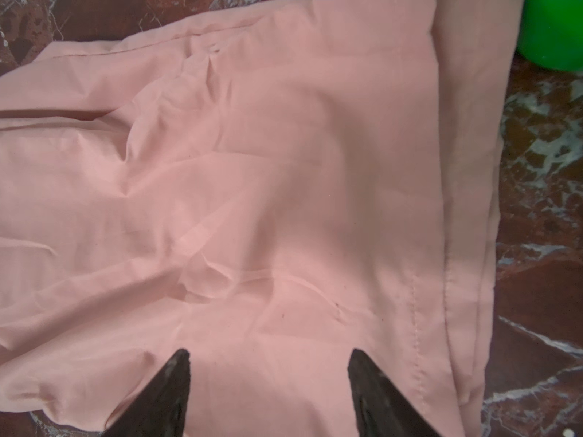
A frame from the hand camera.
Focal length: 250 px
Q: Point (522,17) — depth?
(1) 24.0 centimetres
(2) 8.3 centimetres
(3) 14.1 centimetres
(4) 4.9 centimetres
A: (3) 14.1 centimetres
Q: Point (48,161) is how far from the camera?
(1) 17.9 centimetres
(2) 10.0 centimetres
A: (1) 17.9 centimetres
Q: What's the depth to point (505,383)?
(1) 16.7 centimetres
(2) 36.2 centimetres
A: (1) 16.7 centimetres
